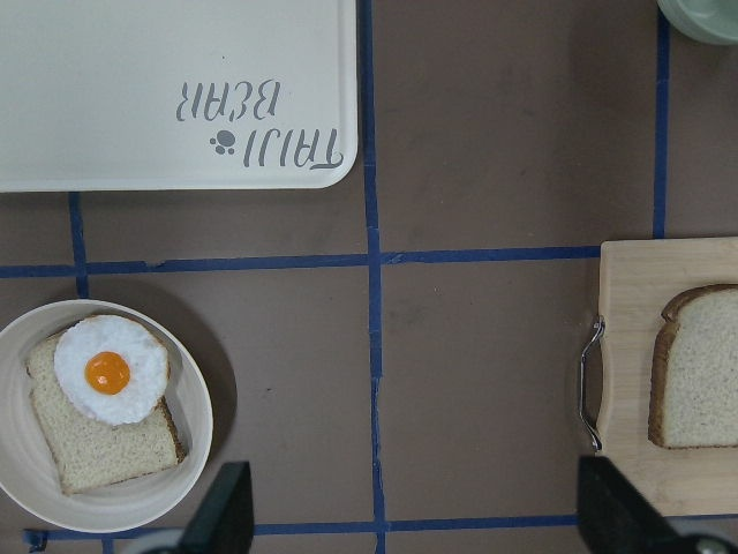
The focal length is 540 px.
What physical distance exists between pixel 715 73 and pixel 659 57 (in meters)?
0.048

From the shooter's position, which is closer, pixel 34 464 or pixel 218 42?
pixel 218 42

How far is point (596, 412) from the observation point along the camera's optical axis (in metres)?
0.465

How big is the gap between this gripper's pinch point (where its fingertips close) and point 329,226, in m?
0.306

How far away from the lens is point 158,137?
0.435m

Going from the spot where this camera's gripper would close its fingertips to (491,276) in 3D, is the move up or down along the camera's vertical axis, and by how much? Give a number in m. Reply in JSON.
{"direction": "up", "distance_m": 0.058}

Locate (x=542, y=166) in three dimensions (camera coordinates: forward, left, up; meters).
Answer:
(0.440, -0.140, 0.090)

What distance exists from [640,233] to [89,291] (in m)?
0.465

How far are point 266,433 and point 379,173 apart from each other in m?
0.243

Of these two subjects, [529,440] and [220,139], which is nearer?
[220,139]

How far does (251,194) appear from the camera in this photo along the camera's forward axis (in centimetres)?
44.3

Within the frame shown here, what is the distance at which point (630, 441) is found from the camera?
1.493ft

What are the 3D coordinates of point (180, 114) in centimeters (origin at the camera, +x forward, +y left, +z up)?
(43.3, 15.4, 13.1)

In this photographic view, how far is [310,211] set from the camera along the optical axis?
17.50 inches

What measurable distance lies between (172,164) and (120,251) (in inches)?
3.35

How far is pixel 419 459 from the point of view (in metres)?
0.471

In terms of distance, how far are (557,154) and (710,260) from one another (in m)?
0.152

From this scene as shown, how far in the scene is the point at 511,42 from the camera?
42.9 cm

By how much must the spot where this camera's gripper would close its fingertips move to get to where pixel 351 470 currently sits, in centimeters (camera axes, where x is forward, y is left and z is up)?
(31.2, 3.0, -11.2)

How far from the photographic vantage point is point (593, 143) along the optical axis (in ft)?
1.437

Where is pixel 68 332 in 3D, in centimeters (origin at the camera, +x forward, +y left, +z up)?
(43.2, 24.4, -4.5)

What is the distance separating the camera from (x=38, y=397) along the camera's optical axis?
442 millimetres

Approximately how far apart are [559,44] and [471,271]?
0.640 feet

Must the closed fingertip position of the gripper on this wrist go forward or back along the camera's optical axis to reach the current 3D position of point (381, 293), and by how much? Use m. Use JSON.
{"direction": "forward", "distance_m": 0.293}
